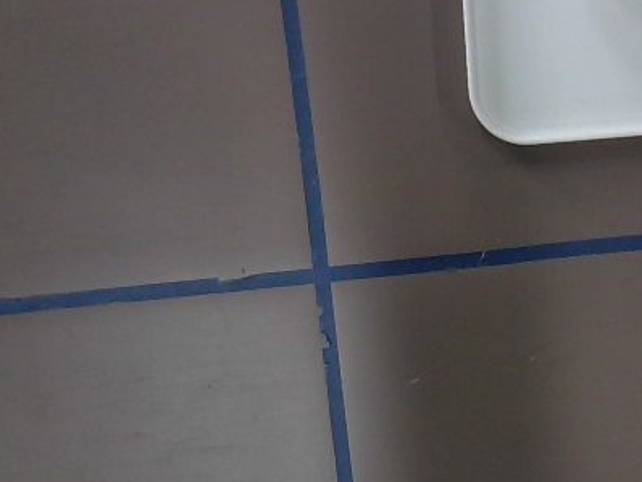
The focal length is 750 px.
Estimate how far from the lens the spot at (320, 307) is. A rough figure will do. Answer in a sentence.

The distance from the camera to the spot at (320, 307) is 47 cm.

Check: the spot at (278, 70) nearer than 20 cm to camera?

no

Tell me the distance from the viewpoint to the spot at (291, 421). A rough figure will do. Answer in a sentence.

The spot at (291, 421) appears at a camera distance of 48 cm.

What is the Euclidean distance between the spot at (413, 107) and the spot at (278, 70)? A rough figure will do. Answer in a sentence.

A string stretched from the spot at (413, 107) to the spot at (278, 70) would measure 8 cm.

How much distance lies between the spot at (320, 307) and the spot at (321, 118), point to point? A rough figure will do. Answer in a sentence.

The real-world distance between the spot at (320, 307) and the spot at (321, 118) is approximately 12 cm.

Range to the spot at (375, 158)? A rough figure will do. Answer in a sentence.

From the lens, the spot at (375, 158) is about 46 cm away.

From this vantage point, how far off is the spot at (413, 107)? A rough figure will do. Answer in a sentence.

From the look of it, the spot at (413, 107) is 46 cm from the camera.

